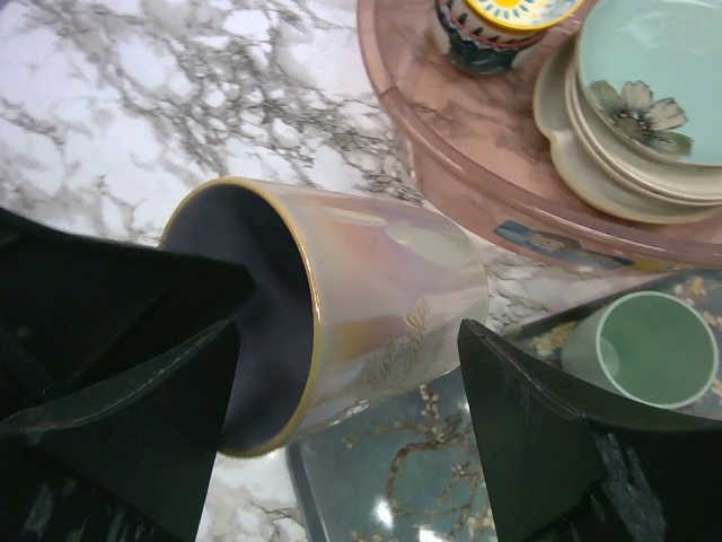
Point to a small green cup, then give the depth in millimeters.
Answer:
[649, 351], 334 millimeters

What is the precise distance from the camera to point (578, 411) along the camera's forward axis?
73mm

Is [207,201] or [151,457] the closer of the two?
[151,457]

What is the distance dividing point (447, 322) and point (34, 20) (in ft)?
2.041

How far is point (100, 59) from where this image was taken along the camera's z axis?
49.7 cm

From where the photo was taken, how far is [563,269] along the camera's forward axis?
1.369ft

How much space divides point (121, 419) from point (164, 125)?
0.470 meters

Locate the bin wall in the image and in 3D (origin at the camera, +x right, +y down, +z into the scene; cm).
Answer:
(474, 148), at (11.2, -12.7, 45.1)

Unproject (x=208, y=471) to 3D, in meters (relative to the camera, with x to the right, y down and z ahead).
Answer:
(-0.043, 0.054, 0.121)

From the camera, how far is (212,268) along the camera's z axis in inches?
6.28

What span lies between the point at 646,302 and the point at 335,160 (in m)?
0.303

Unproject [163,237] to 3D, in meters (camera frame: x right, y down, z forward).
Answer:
(-0.069, -0.012, 0.152)

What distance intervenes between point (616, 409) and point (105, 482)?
0.086 meters

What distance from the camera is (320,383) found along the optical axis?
11.6 centimetres

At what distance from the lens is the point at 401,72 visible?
0.473 metres

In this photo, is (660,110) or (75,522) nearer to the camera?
(75,522)

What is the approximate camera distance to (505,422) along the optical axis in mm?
99

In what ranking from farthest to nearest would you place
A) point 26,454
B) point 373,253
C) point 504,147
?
point 504,147
point 373,253
point 26,454

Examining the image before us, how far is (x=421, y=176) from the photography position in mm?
417
